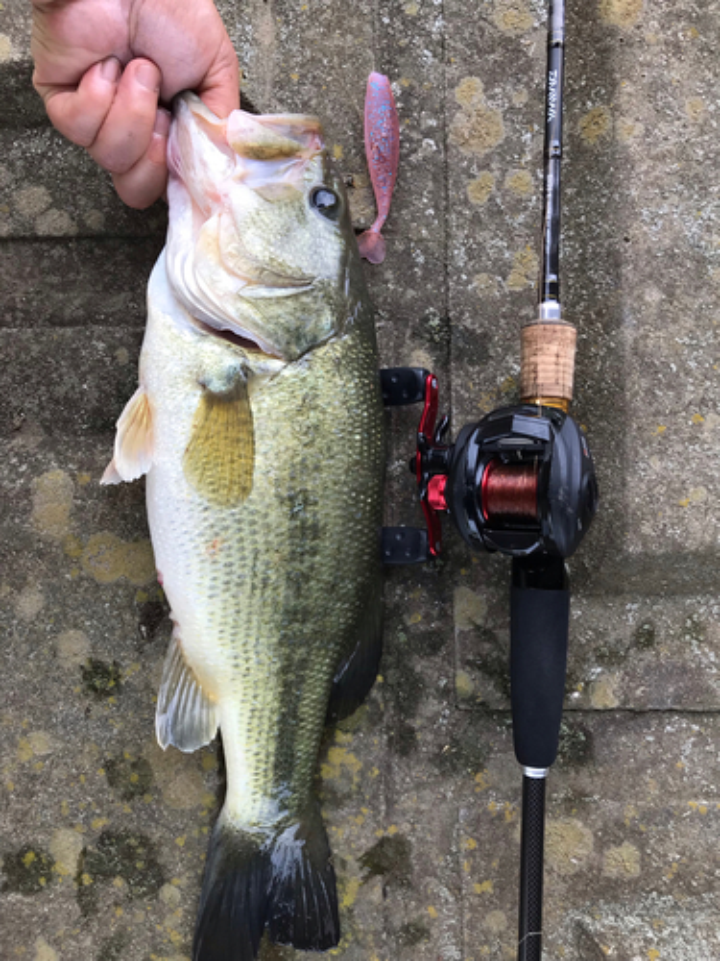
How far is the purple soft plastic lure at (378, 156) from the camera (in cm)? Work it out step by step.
Endpoints: (384, 75), (376, 264)
Real size ≈ 11.3 cm
Size in pixels = √((384 − 376)² + (264 − 75)²) = 189 px
Focal length ≈ 800 px
Distance from the camera = focal length × real size / size in pixels = 800 × 11.3 / 189 = 47.8 cm
